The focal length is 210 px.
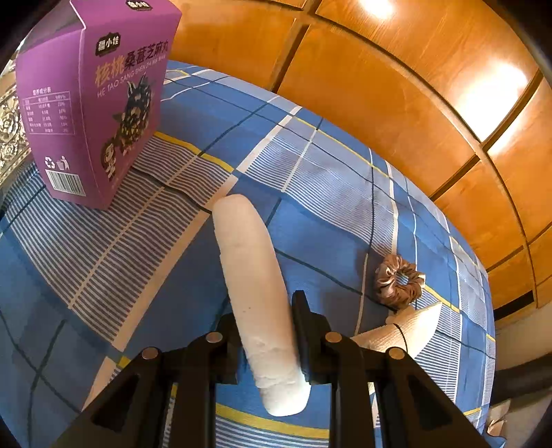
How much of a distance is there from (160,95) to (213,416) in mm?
205

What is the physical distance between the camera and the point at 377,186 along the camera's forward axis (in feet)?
0.818

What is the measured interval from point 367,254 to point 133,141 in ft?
0.705

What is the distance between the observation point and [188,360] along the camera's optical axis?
0.196ft

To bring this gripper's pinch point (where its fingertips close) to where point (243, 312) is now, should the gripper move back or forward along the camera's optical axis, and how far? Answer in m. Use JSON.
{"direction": "back", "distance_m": 0.048}

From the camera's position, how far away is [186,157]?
6.19 inches

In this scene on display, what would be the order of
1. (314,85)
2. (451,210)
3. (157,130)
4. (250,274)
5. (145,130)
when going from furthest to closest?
1. (451,210)
2. (314,85)
3. (157,130)
4. (145,130)
5. (250,274)

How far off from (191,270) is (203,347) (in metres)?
0.060

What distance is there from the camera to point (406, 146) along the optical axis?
30.3cm

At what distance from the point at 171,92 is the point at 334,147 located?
228 mm

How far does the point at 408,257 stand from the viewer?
205mm

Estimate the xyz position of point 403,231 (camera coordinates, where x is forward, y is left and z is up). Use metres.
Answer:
(0.223, -0.161, 0.011)

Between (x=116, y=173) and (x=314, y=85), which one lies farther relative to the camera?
(x=314, y=85)

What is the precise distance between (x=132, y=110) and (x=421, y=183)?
0.467 m

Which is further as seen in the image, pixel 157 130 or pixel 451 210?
pixel 451 210

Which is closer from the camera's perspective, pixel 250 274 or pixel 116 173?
pixel 250 274

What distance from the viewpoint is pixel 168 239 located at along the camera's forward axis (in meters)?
0.121

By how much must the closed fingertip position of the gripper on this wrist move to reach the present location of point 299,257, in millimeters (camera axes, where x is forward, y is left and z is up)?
(21, -19, 24)

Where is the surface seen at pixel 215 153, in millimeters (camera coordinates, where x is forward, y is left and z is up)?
(171, 49, 77)

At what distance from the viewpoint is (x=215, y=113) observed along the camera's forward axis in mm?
202

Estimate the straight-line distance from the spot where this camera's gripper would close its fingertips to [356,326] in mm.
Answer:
69

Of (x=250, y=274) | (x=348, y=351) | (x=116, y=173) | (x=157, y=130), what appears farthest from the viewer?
(x=157, y=130)

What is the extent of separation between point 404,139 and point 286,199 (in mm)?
296

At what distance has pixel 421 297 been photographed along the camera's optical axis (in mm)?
185

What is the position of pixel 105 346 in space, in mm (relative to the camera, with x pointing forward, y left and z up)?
(76, 87, -56)

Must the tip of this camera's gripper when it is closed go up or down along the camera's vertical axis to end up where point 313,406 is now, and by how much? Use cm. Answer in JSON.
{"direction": "down", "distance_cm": 6.5}

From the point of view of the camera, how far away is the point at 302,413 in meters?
0.094
